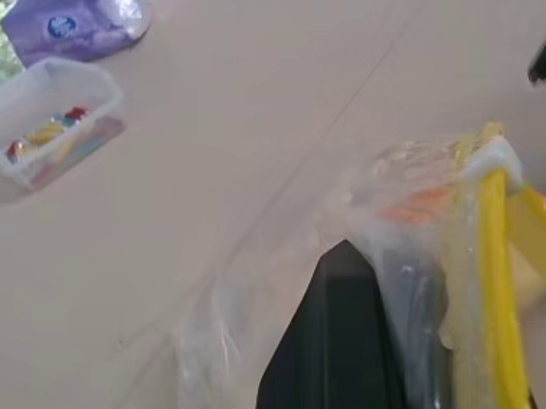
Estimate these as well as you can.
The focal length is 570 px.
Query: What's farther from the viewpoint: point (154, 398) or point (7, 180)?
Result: point (7, 180)
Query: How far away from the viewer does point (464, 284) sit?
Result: approximately 63 mm
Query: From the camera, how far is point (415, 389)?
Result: approximately 62 mm
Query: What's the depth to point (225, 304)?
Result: approximately 227 mm
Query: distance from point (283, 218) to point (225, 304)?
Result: approximately 63 mm
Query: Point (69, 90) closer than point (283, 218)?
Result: no
